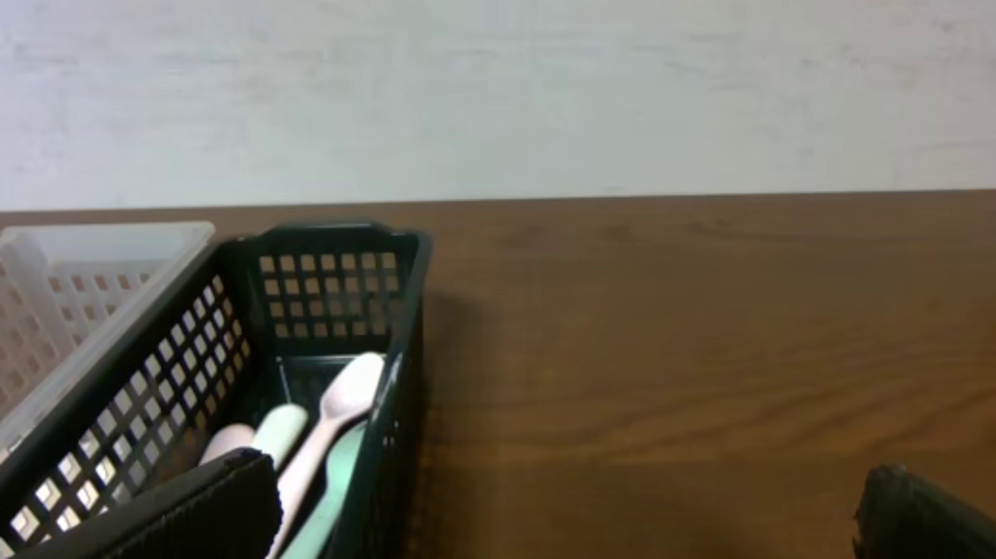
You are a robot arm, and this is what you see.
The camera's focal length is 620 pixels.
the white plastic spoon @ (345, 404) left or right of hand	left
the white basket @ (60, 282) lateral displacement from the gripper axis	29 cm left
